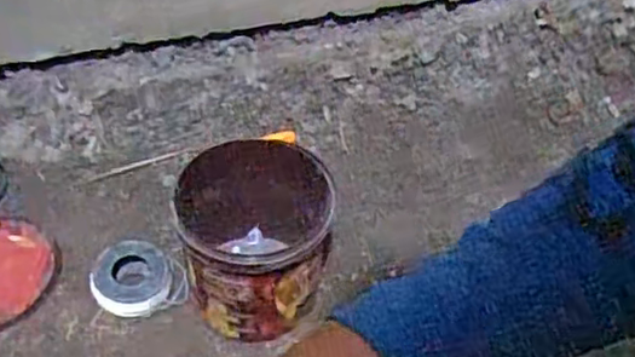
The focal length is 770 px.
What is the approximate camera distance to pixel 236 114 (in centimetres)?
105.7

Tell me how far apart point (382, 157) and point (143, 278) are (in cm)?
36.2

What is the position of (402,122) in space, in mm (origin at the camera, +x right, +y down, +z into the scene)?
(116, -77, 1066)

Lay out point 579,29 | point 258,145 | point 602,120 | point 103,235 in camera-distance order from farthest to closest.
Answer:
1. point 579,29
2. point 602,120
3. point 103,235
4. point 258,145

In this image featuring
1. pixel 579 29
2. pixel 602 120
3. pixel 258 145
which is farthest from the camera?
pixel 579 29

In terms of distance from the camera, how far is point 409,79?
110.3 cm

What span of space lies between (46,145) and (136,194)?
0.149 meters

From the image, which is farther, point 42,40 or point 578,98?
point 578,98

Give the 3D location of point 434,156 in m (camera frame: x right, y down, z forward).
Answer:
(0.153, -0.029, 1.017)

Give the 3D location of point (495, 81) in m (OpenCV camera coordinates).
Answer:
(0.252, -0.138, 1.107)

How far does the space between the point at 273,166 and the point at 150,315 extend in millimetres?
212

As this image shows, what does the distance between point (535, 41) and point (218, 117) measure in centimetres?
47.4

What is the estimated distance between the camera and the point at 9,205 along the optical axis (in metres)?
0.917

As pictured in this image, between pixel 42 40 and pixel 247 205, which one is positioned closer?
pixel 247 205

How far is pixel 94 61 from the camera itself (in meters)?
1.025

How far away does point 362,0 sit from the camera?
1074 mm

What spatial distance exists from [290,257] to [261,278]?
0.035m

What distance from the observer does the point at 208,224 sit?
84.9 cm

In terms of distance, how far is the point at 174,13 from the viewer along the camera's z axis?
1.002m

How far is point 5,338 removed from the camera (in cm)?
81.5

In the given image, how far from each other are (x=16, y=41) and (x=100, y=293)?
36.5cm

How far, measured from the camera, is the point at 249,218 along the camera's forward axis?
860 mm

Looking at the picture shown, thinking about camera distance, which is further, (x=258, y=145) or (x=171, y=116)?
(x=171, y=116)
